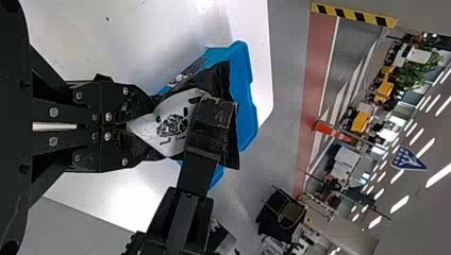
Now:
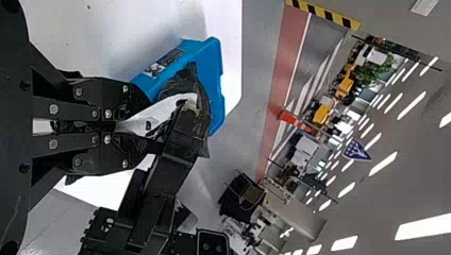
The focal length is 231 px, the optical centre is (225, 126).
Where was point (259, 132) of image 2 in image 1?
[293, 145]
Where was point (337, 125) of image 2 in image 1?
[380, 133]
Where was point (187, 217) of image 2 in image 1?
[225, 238]
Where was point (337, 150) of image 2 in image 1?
[383, 160]
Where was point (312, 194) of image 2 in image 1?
[358, 210]
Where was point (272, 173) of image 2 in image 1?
[311, 188]
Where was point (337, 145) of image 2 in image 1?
[382, 154]
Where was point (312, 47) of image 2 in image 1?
[343, 52]
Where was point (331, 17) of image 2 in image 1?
[363, 18]
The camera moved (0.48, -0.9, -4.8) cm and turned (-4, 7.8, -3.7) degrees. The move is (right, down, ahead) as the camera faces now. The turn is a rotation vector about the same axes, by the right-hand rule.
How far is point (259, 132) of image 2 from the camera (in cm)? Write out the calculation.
Match in image 1: (293, 145)
Lens distortion: small
Without the rotation = (293, 145) rotated by (4, -7.8, 3.7) degrees = (259, 132)
Parallax in x = 259 - 259 = 0 px, too small to triangulate
Depth by eye ~ 441.8 cm
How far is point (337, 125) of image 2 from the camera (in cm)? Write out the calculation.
Match in image 1: (380, 133)
Lens distortion: small
Without the rotation = (380, 133) rotated by (4, -7.8, 3.7) degrees = (338, 125)
Parallax in x = 338 - 337 = 1 px, too small to triangulate
Depth by eye ~ 833.7 cm
